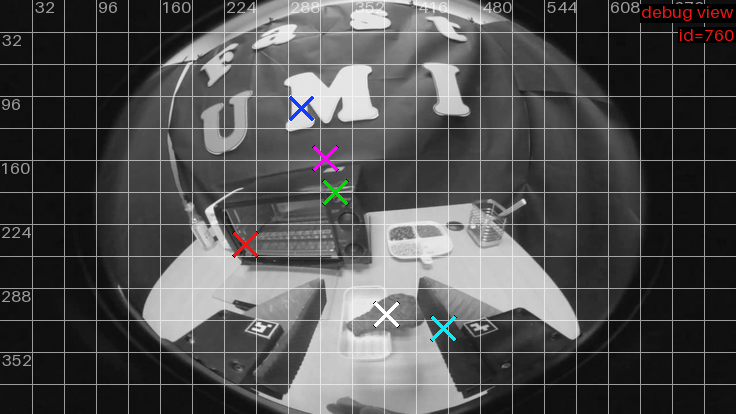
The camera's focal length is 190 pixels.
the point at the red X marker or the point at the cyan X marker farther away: The point at the red X marker.
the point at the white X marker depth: 20.5 centimetres.
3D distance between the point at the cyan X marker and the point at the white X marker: 15.0 centimetres.
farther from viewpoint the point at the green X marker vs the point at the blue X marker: The point at the blue X marker.
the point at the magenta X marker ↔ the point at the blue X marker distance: 25.7 centimetres.
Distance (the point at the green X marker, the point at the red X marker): 30.3 centimetres.
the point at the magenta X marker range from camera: 64.4 centimetres.
